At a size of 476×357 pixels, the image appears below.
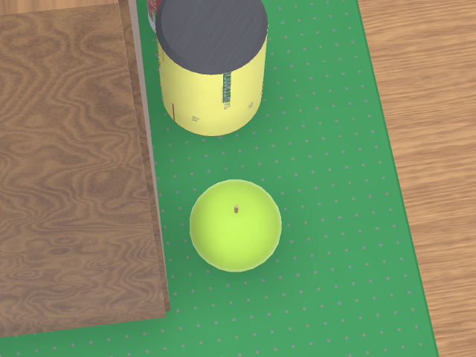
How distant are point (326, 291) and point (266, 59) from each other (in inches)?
7.25

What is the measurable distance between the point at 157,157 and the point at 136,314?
122 mm

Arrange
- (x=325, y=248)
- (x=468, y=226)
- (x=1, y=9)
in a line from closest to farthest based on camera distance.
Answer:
1. (x=1, y=9)
2. (x=325, y=248)
3. (x=468, y=226)

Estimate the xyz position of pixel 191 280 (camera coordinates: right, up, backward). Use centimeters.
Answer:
(-3.2, -7.1, -81.5)

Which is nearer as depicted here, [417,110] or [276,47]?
[276,47]

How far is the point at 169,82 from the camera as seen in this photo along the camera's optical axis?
0.80 m

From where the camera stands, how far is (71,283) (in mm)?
702

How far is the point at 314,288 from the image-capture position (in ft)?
2.67

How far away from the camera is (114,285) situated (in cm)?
71.7

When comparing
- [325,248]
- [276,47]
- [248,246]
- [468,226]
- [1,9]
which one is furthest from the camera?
[468,226]

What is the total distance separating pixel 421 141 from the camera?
1870 mm

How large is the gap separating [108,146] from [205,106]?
0.949 feet

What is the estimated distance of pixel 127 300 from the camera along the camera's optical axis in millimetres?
754

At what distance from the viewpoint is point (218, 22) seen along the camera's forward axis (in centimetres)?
76.4

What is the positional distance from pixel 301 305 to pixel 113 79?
387 mm

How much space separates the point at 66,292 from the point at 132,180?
0.18 m

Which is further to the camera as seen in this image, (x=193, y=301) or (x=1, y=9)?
(x=193, y=301)

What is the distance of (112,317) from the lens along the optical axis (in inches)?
30.97

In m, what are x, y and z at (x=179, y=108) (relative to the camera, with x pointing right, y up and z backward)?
(-0.041, 0.049, -0.822)

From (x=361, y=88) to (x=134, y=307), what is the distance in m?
0.24

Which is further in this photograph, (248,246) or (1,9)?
(248,246)

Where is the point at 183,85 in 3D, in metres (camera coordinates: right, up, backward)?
(-0.036, 0.062, -0.781)

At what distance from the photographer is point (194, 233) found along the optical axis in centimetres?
78.4
